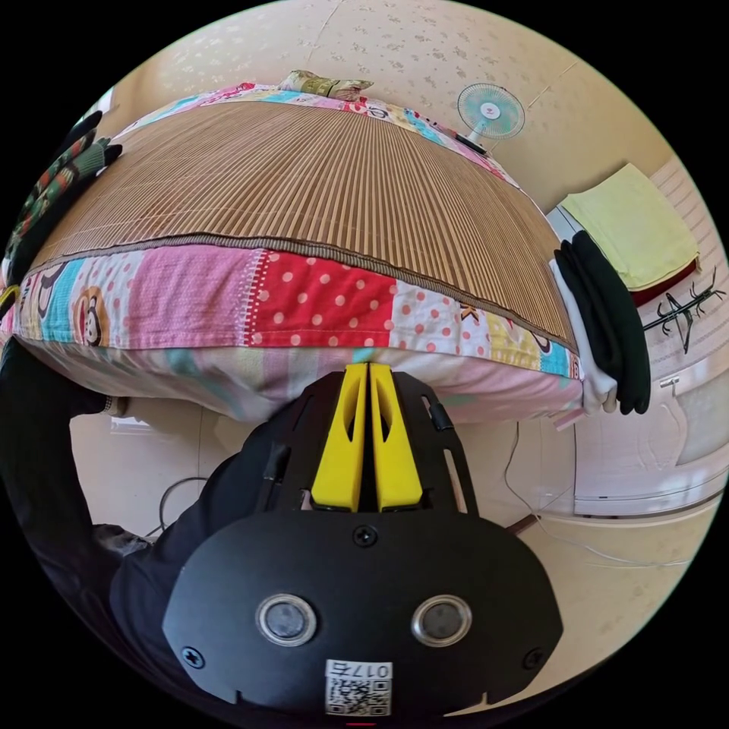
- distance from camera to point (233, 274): 151 mm
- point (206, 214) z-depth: 150 mm
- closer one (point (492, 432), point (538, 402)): point (538, 402)
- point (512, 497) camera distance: 1040 mm
